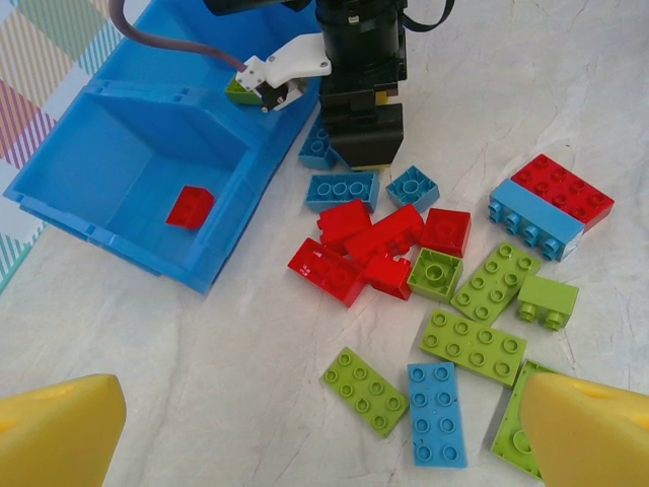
Question: Suppose the image were accidentally flipped left-to-right. On which side of centre would the green lego at column 494, row 284 then be, right or left?
Answer: left

Question: If you pull the lime green brick at column 546, row 299 toward the centre of the photo, on which side of it are you, left or right?
Answer: left

Question: After a left-right mirror of this image, would the green lego at column 494, row 284 sit in the right or left half?
Answer: left

